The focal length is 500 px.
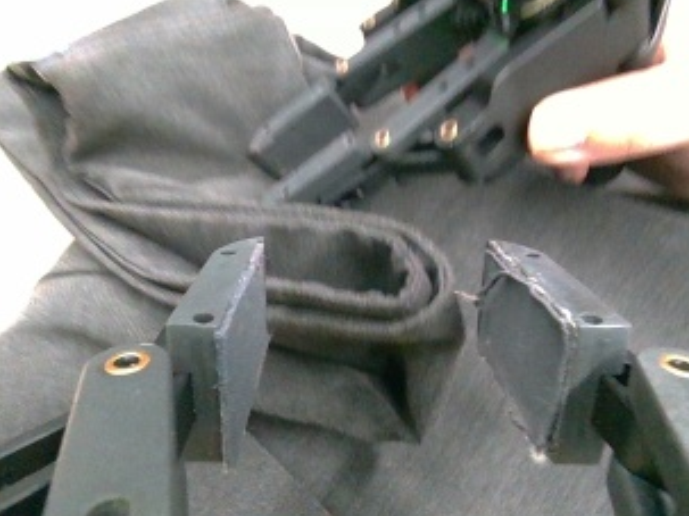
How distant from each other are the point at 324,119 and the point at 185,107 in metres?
0.051

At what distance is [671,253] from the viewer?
0.188m

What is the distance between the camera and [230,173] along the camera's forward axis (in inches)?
7.40

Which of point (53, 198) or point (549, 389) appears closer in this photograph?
point (549, 389)

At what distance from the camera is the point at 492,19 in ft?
0.469

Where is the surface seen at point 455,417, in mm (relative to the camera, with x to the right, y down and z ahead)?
(39, 56, 173)

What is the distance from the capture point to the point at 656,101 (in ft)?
0.465

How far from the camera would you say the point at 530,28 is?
0.135m

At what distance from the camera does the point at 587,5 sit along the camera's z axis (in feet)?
0.420

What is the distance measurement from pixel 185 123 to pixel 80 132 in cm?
3.4

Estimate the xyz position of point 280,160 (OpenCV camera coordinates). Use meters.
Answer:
(-0.025, -0.039, 0.195)

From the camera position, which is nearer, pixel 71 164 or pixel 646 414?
pixel 646 414

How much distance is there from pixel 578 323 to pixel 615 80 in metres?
0.103

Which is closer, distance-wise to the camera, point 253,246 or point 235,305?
point 235,305

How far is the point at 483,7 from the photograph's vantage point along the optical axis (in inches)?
6.14

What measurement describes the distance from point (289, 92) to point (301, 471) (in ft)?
0.489

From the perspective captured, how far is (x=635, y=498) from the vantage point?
6.3cm
